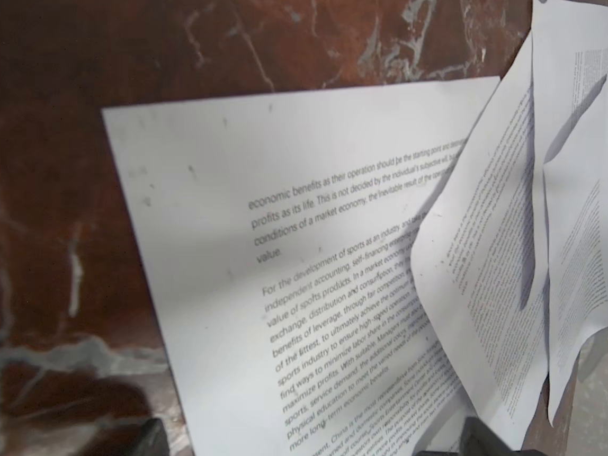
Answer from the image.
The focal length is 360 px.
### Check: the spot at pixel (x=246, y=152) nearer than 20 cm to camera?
Yes

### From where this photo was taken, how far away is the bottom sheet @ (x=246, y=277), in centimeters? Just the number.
11.2

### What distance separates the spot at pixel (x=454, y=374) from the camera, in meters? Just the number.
0.215

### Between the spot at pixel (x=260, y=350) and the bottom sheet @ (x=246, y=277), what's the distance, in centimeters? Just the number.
2.5

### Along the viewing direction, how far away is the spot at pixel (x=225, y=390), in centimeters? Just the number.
11.2

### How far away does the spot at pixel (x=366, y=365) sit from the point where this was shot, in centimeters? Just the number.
15.6

